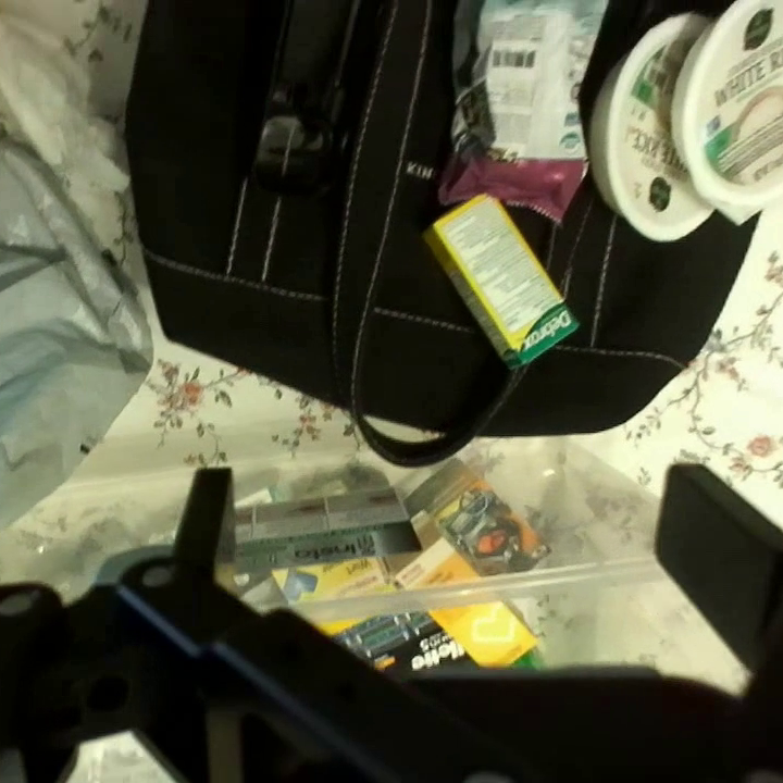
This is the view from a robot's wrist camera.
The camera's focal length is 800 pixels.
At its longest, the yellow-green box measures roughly 10.5 cm.
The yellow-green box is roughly 5.3 cm across.
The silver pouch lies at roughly 45.4 cm from the camera.
